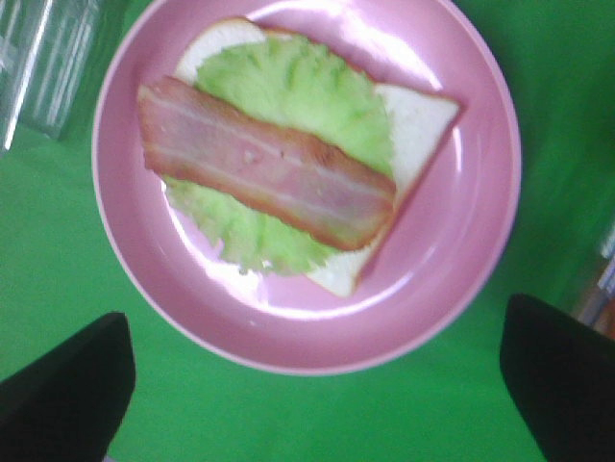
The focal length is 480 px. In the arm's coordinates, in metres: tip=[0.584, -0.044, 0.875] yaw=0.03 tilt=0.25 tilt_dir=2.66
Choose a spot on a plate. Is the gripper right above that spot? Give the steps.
Plate: at (272, 322)
Where the gripper would land: (351, 228)
Error right in the image ≈ -0.044 m
Error up in the image ≈ -0.063 m
Image right, in the arm's axes = (cos(yaw), sin(yaw)) = (cos(0.03), sin(0.03)) = (1.000, 0.030)
Image up, in the arm's axes = (-sin(yaw), cos(yaw)) = (-0.030, 1.000)
Move = error right × image right + error up × image up = -0.044 × (1.000, 0.030) + (-0.063) × (-0.030, 1.000) = (-0.042, -0.064) m
New position = tip + move = (0.584, -0.044) + (-0.042, -0.064) = (0.542, -0.108) m
Length of the move = √((-0.042)² + (-0.064)²) = 0.077 m
Lined up (within 0.02 m)? 0.077 ≥ 0.02, so no
